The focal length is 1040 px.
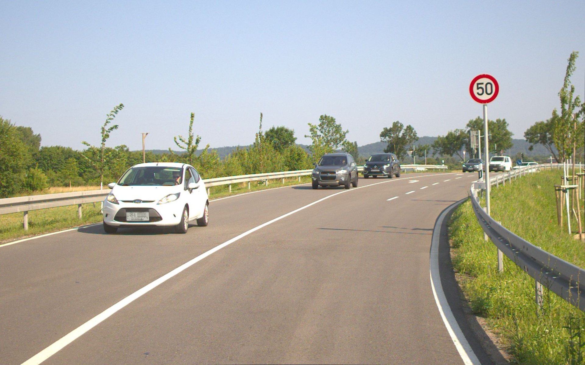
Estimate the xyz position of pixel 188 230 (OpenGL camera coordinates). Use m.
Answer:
(-2.14, -1.08, -21.79)

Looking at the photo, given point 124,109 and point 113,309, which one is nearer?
point 113,309

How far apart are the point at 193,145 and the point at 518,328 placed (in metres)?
46.1

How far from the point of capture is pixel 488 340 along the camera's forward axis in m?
9.11

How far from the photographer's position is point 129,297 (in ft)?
37.2

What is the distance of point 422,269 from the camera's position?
48.0 feet

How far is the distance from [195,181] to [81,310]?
524 inches

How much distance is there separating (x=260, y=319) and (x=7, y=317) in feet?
7.82

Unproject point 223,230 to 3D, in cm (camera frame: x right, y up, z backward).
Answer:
(-141, -108, -2194)

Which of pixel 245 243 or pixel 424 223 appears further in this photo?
pixel 424 223

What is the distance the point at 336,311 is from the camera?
10.6m

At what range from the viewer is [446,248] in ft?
59.2

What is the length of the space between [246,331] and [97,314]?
1754mm

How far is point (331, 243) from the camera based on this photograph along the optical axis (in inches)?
733

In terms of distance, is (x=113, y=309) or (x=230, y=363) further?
(x=113, y=309)

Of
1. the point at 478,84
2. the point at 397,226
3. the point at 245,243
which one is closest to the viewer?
the point at 245,243

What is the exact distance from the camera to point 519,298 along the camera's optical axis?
36.3 feet

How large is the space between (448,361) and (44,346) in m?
3.23

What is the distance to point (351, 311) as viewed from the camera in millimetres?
10544

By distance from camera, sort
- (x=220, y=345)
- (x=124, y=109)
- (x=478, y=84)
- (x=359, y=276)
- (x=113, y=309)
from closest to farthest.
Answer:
1. (x=220, y=345)
2. (x=113, y=309)
3. (x=359, y=276)
4. (x=478, y=84)
5. (x=124, y=109)

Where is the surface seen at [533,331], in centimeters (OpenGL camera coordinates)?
(211, -133, -909)

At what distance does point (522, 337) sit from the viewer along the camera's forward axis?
8853 millimetres

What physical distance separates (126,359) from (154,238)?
474 inches
